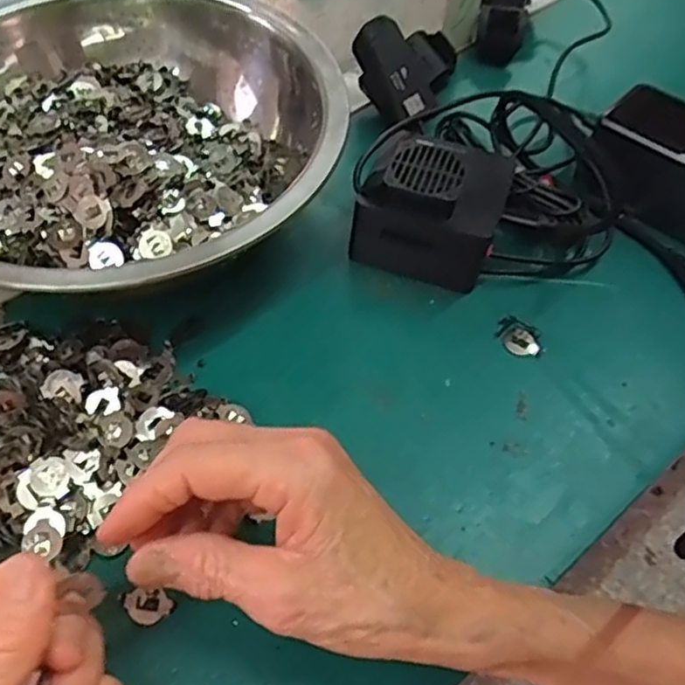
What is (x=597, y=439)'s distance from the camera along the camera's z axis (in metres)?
0.35

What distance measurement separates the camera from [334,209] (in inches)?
17.37

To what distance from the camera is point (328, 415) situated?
342mm

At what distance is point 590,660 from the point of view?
256mm

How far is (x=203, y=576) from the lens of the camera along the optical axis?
0.752ft

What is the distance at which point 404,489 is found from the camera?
1.061 feet

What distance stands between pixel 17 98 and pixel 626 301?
0.39 m

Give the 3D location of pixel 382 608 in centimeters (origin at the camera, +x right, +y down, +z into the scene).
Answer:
(1.3, 8.6, 22.0)

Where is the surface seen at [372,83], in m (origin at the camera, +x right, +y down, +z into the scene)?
(0.020, -0.176, 0.474)

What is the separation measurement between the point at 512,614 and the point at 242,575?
97 millimetres

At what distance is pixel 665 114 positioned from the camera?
459mm

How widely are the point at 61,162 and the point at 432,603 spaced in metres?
0.28

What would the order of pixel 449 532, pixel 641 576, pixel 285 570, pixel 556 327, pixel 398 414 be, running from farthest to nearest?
1. pixel 641 576
2. pixel 556 327
3. pixel 398 414
4. pixel 449 532
5. pixel 285 570

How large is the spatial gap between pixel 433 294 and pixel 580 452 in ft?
0.39

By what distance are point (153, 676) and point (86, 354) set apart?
16.1cm

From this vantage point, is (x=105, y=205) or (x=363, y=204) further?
(x=363, y=204)

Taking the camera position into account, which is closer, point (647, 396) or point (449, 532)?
point (449, 532)

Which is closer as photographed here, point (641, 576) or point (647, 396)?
point (647, 396)

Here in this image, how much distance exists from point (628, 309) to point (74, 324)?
311mm

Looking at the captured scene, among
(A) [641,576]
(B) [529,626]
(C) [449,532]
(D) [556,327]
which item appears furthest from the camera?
(A) [641,576]

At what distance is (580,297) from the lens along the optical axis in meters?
0.41

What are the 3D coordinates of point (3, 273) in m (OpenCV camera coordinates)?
(-0.152, -0.031, 0.293)

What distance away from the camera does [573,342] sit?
38.5 centimetres
